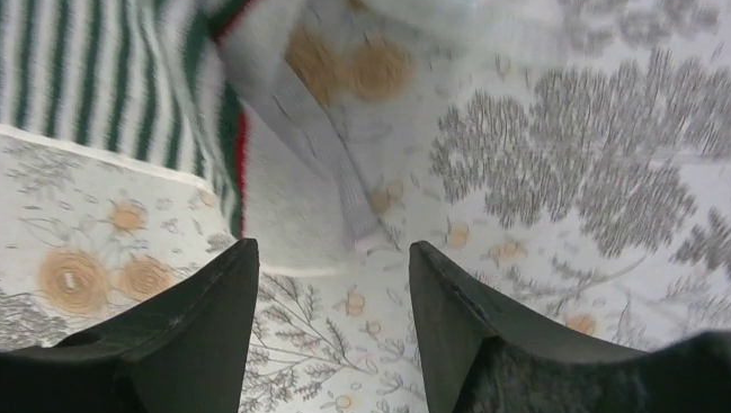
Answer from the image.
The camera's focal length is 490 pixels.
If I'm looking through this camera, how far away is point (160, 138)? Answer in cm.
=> It's 24.6 cm away.
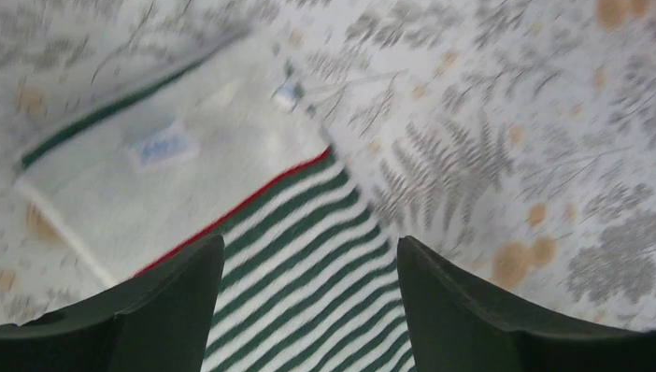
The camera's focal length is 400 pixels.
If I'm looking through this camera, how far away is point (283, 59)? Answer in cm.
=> It's 28.4 cm away.
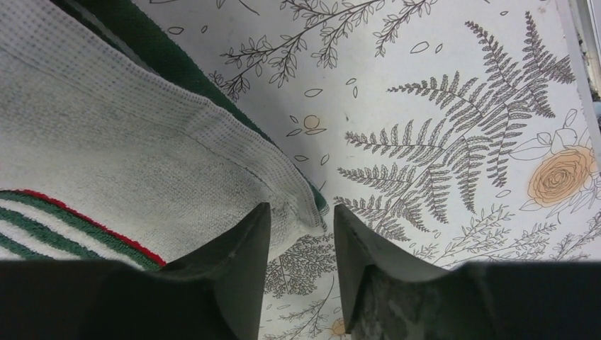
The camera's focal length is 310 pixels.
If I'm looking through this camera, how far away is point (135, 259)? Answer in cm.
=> It's 15.9 cm away.
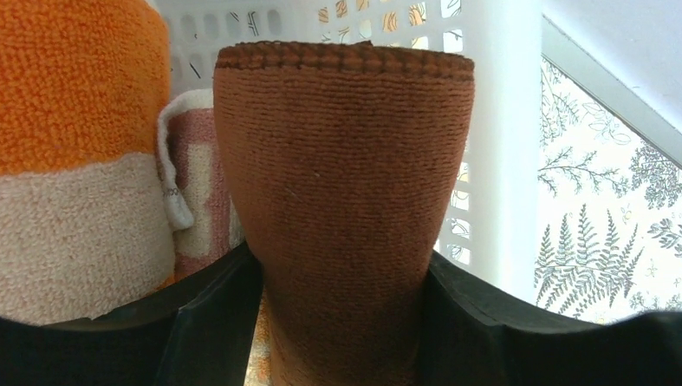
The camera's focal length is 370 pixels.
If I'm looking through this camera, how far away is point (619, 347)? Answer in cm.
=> It's 4.0 cm away.
